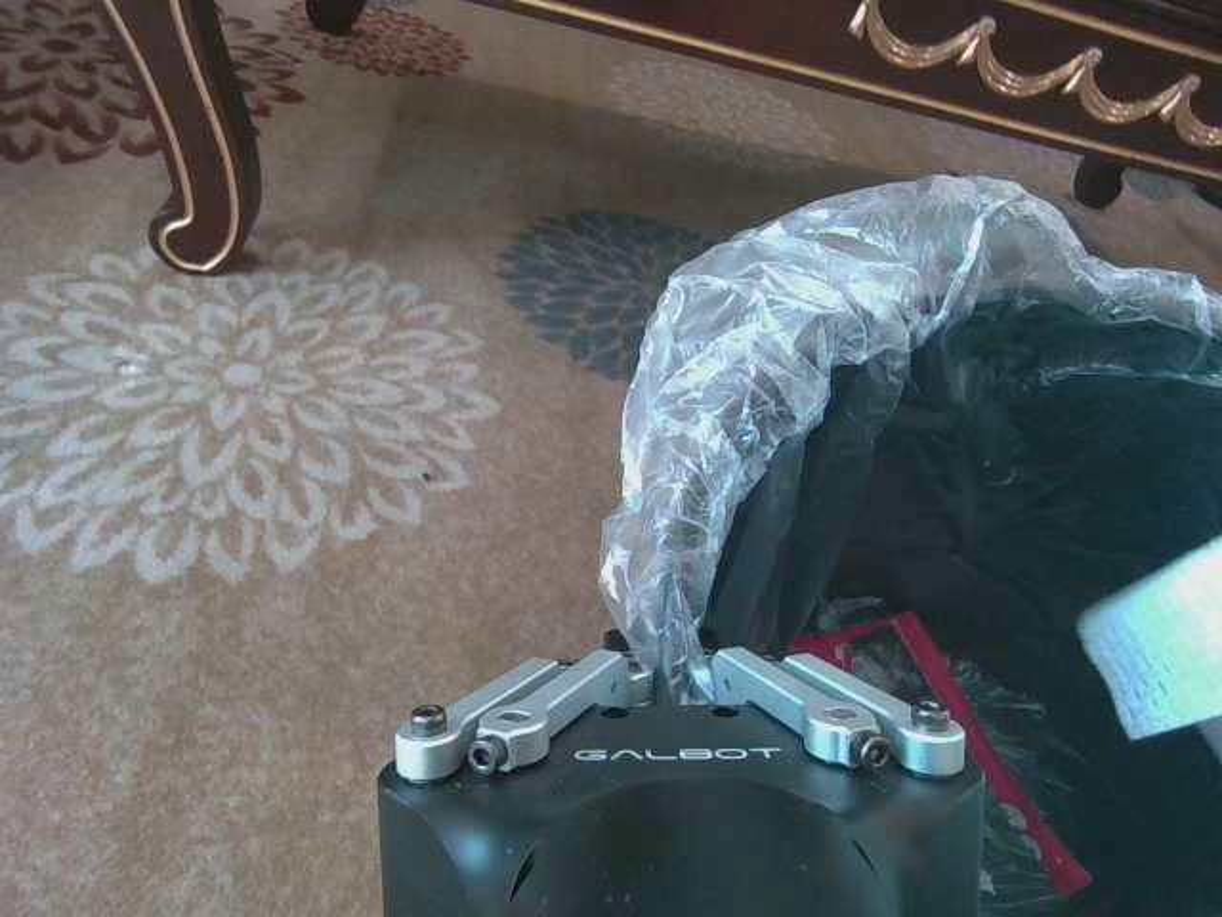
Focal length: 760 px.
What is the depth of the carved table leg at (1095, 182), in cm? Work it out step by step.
Physical span ≈ 9.5 cm
Edges: (1075, 175), (1119, 191)
Span in pixels = sqrt((1119 - 1075)^2 + (191 - 175)^2) = 47 px
Distance from the camera = focal length * physical span / span in pixels = 760 * 9.5 / 47 = 153.6 cm
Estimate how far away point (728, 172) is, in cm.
124.2
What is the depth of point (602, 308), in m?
0.890
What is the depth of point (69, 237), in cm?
74.2
